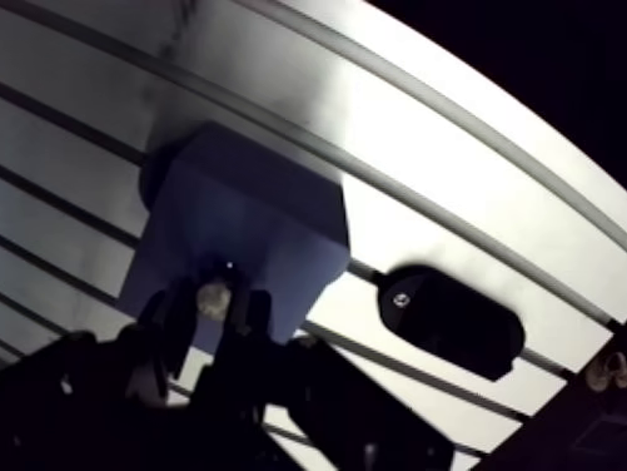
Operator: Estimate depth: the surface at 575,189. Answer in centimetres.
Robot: 24.5 cm.
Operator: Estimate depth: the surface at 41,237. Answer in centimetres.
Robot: 26.5 cm.
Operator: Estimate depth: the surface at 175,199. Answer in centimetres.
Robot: 17.2 cm.
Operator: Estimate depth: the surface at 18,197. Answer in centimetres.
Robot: 25.3 cm.
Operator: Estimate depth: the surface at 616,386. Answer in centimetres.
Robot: 162.0 cm.
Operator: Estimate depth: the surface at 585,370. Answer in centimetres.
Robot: 156.1 cm.
